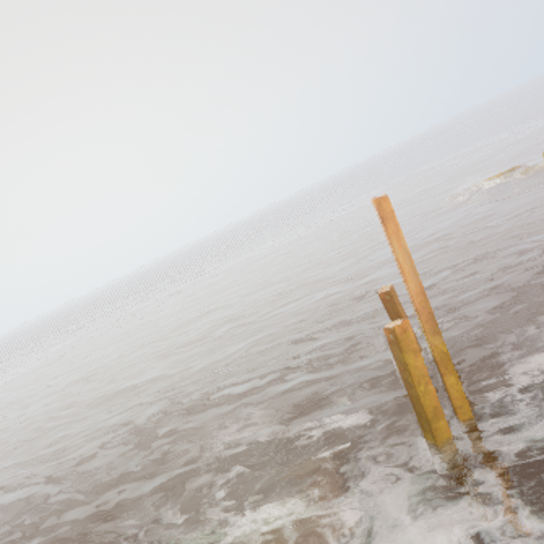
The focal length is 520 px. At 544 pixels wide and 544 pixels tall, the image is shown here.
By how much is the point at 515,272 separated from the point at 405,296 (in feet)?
16.1

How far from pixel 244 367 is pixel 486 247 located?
13955mm

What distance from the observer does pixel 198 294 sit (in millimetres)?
67855

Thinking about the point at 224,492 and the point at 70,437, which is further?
the point at 70,437

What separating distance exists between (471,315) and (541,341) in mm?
4238

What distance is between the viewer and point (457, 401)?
11.8 meters

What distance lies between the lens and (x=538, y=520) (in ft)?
31.9

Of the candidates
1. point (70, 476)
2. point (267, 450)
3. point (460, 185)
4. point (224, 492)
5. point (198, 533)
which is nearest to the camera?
point (198, 533)

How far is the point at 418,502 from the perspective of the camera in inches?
445

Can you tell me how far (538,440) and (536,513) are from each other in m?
2.32

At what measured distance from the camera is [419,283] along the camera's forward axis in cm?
1154

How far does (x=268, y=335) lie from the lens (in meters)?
30.5

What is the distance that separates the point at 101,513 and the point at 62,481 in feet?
18.3

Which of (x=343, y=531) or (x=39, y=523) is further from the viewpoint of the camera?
(x=39, y=523)

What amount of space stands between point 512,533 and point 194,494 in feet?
28.9

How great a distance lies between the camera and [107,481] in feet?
61.6

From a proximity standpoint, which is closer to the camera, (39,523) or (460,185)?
(39,523)

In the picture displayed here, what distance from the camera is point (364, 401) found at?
16946 mm

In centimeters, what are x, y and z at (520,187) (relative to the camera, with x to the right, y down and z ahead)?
(1665, -565, 3987)

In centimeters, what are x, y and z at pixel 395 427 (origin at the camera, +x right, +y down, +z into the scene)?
(319, 427, 1465)

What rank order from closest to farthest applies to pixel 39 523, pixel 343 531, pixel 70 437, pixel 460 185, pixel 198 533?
pixel 343 531, pixel 198 533, pixel 39 523, pixel 70 437, pixel 460 185

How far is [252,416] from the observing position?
19.4 m

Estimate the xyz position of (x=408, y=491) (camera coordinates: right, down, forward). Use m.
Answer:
(2.85, 4.80, 11.78)
